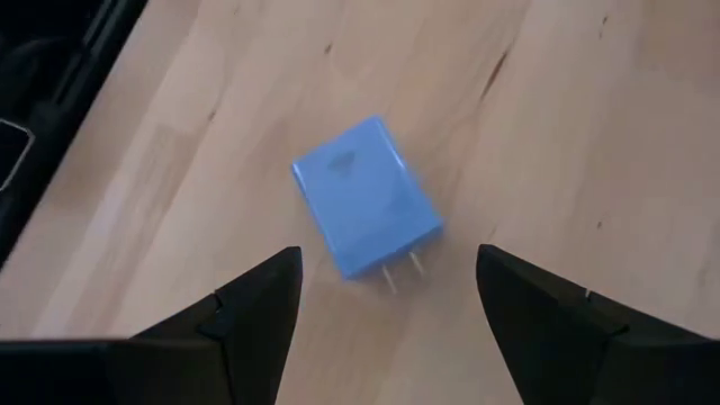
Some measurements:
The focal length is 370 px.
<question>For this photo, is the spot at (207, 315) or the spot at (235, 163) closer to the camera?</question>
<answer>The spot at (207, 315)</answer>
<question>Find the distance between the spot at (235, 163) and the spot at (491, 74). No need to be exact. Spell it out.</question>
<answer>Fourteen centimetres</answer>
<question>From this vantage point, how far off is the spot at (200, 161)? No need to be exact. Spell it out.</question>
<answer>Twenty centimetres</answer>
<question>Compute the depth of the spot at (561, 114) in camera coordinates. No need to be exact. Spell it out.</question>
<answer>Sixteen centimetres</answer>
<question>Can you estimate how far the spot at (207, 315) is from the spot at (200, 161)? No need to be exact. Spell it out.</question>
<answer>Sixteen centimetres</answer>
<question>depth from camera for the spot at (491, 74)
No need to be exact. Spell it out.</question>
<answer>Seventeen centimetres</answer>
